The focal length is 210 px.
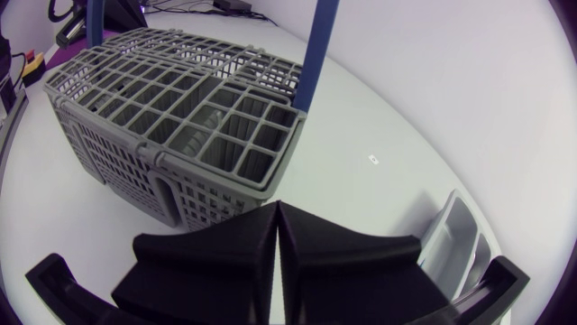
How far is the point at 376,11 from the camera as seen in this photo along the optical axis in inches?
16.99

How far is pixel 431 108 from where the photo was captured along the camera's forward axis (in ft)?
1.358

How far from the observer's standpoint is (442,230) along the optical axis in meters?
0.243

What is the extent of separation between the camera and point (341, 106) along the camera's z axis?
15.76 inches

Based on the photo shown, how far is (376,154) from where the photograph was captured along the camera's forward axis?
0.325 m

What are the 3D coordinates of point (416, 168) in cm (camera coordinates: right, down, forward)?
(26.7, 3.2, 33.9)

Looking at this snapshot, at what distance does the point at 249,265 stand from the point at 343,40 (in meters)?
0.674

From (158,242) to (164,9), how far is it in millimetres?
1067

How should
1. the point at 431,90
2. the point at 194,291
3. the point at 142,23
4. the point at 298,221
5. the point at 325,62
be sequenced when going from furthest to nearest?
the point at 325,62 → the point at 431,90 → the point at 142,23 → the point at 298,221 → the point at 194,291

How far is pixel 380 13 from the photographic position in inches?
16.80

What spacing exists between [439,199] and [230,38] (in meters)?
0.655

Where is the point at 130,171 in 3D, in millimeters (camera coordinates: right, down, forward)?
(-103, 13, 113)

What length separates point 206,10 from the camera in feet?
2.494

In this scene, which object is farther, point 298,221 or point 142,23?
point 142,23

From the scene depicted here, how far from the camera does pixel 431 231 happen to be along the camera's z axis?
0.602 ft

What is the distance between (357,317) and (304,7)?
823 mm

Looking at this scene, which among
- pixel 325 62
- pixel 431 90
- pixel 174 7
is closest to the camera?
pixel 431 90

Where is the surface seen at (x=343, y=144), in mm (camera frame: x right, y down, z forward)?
(101, -12, 316)

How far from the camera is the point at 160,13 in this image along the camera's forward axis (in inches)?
24.61

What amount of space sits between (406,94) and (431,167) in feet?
0.702

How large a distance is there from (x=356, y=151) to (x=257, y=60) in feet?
0.734

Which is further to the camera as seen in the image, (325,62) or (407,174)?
(325,62)

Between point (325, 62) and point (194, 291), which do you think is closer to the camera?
point (194, 291)
